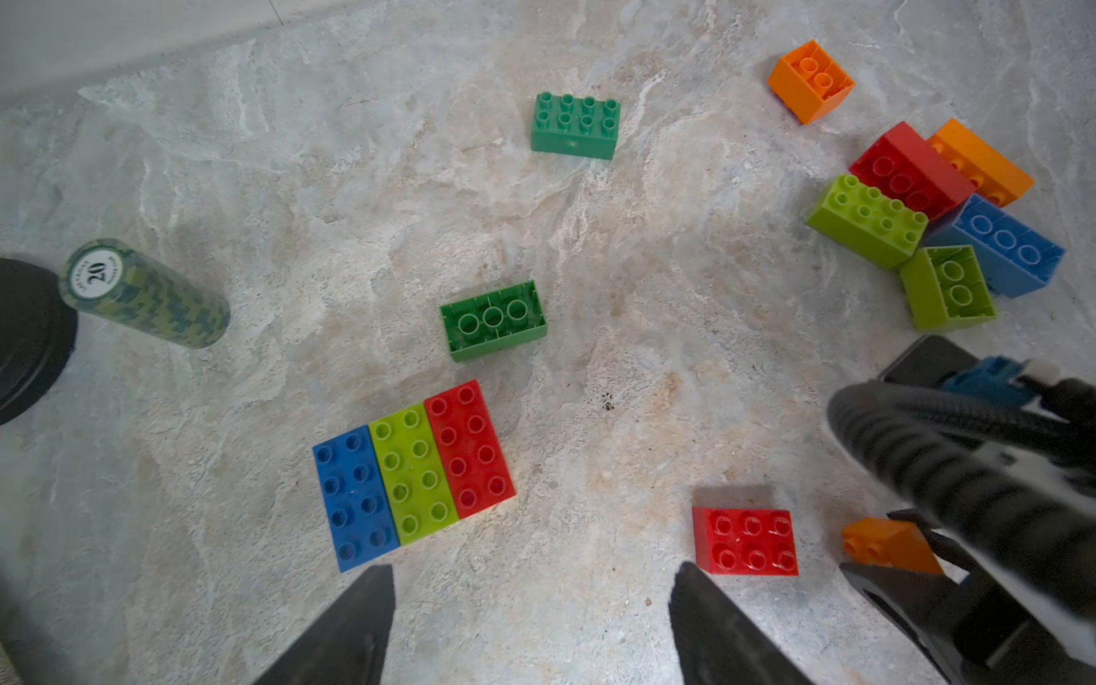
Seen from the wrist camera, is moving the small orange brick near (881, 540) toward the red lego brick near (462, 426) a move to the right or to the left?
Left.
Quick check: is the red lego brick near (462, 426) less than 6.6 cm wide?
Yes.
To get to the red lego brick near (462, 426), what vertical direction in the photo does the small orange brick near (881, 540) need to move in?
Up.
